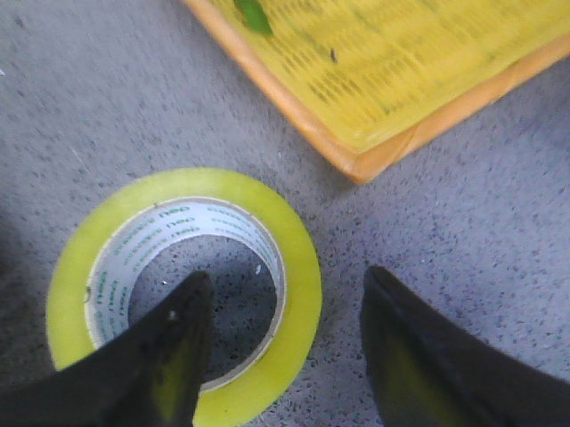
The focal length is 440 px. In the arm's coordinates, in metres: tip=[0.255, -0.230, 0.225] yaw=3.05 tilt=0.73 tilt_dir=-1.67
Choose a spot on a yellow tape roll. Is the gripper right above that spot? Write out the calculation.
Yellow tape roll: at (173, 206)
Spot straight below the gripper: (276, 337)
Error right in the image ≈ -0.049 m
Error up in the image ≈ 0.057 m
Image right, in the arm's axes = (cos(yaw), sin(yaw)) = (cos(3.05), sin(3.05)) = (-0.996, 0.091)
Image up, in the arm's axes = (-sin(yaw), cos(yaw)) = (-0.091, -0.996)
Move = error right × image right + error up × image up = -0.049 × (-0.996, 0.091) + 0.057 × (-0.091, -0.996) = (0.044, -0.061) m
Target = tip + move = (0.255, -0.230) + (0.044, -0.061) = (0.299, -0.291) m
Length of the move = √(0.044² + (-0.061)²) = 0.075 m
Lined up (within 0.02 m)? 0.075 ≥ 0.02, so no
